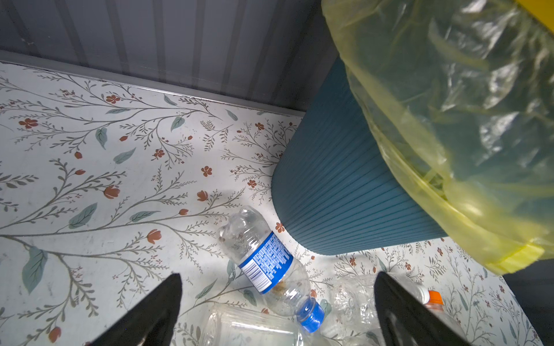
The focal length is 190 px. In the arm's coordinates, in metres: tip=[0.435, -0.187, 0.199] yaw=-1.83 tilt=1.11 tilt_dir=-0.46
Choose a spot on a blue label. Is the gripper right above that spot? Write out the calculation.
Blue label: pixel (266, 265)
Going straight down, the gripper lands at: (220, 303)
Error right in the image ≈ 0.041 m
Error up in the image ≈ 0.034 m
Image right, in the arm's axes = (cos(yaw), sin(yaw)) = (cos(-1.83), sin(-1.83)) = (-0.256, -0.967)
Image up, in the arm's axes = (-sin(yaw), cos(yaw)) = (0.967, -0.256)
Move = error right × image right + error up × image up = 0.041 × (-0.256, -0.967) + 0.034 × (0.967, -0.256) = (0.022, -0.048) m
Target = tip + move = (0.435, -0.187) + (0.022, -0.048) = (0.457, -0.235) m
Length of the move = √(0.022² + (-0.048)²) = 0.053 m
Lined up (within 0.02 m)? 0.053 ≥ 0.02, so no
